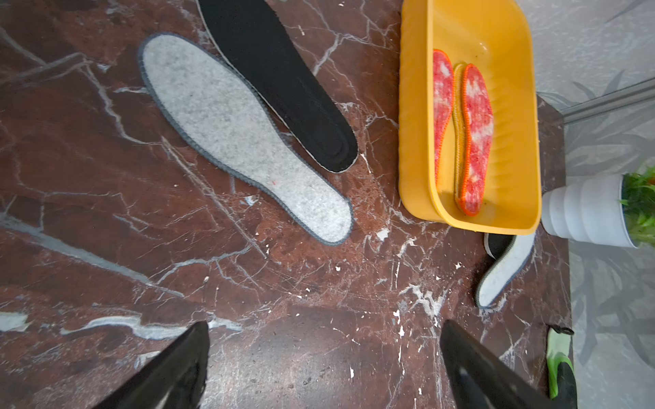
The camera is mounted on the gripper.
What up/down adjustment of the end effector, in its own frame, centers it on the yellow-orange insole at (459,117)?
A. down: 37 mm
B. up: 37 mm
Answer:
B. up: 37 mm
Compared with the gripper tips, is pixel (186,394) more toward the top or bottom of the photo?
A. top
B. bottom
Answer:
B. bottom
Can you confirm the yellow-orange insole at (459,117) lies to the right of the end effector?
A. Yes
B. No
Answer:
A. Yes
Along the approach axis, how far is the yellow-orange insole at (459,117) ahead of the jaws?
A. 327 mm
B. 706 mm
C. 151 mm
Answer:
A. 327 mm
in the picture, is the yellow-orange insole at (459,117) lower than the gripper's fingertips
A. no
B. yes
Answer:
A. no
